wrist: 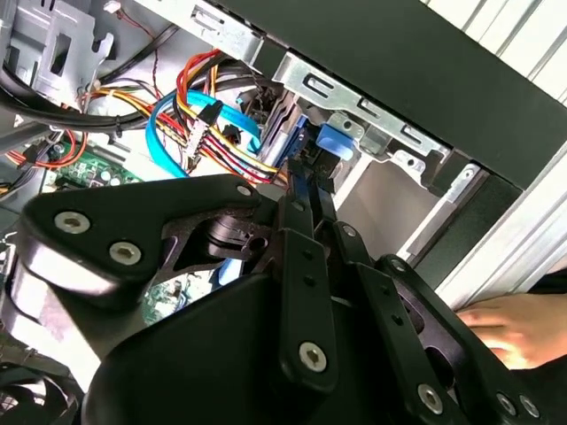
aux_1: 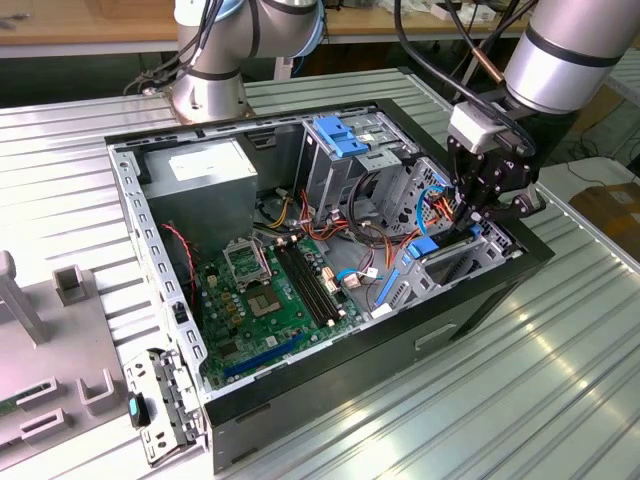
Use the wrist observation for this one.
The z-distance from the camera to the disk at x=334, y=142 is 6.1 in.
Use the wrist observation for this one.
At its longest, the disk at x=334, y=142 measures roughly 0.7 in.
